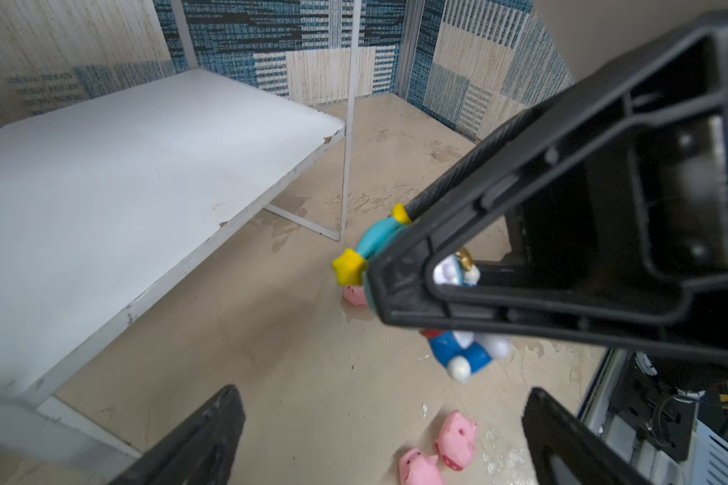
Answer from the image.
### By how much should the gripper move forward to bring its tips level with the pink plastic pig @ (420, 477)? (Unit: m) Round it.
Around 0.06 m

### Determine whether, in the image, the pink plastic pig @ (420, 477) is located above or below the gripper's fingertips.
Below

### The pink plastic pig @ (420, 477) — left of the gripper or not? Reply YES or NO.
NO

